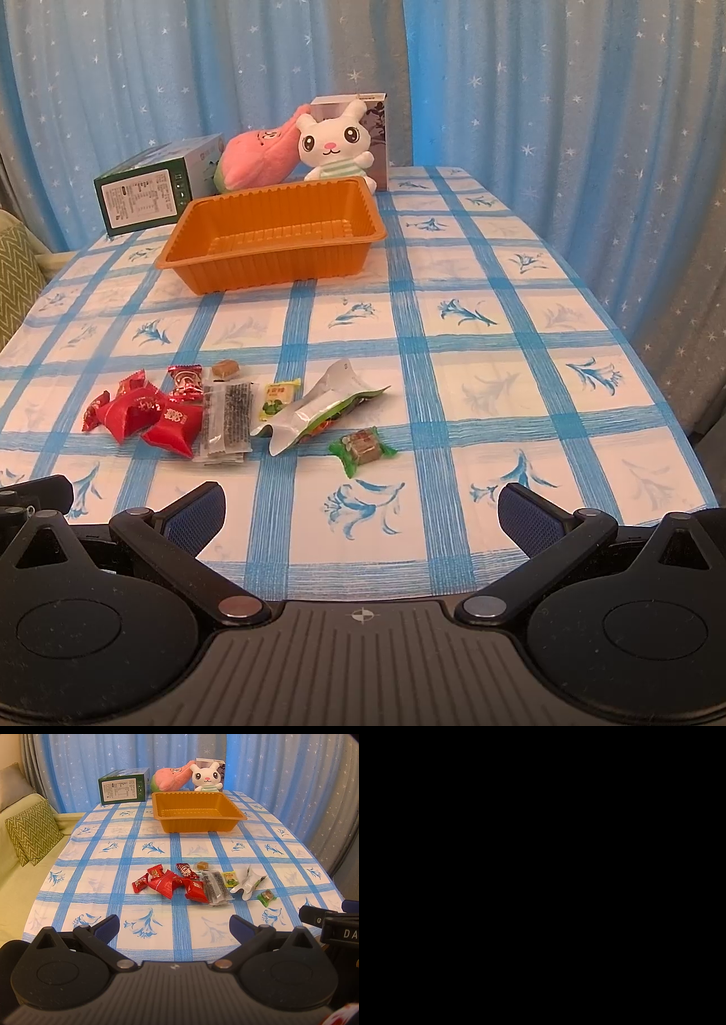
1. From the camera's point of view, is the blue star-printed curtains located at <134, 760> more than 130 cm away? Return a boolean.
False
2. Can you tell me whether the spot at pixel <109, 802> or the spot at pixel <77, 749> is closer to the camera?
The spot at pixel <109, 802>.
3. In this picture, how far from the camera is the spot at pixel <44, 866>? Answer in centimeters. A rough figure will do.
86 cm.
4. how far away is the spot at pixel <109, 802> from the blue star-printed curtains located at <134, 760>
Answer in centimeters. A rough figure will do.
43 cm.
5. Need the farther of the spot at pixel <283, 844> and the spot at pixel <161, 756> from the camera.
The spot at pixel <161, 756>.
6. How far does the camera sit from the spot at pixel <78, 913>? Answer in centimeters. A rough figure will do.
28 cm.
7. Does the gap between the lens and the spot at pixel <304, 848> exceed 90 cm? Return a boolean.
False
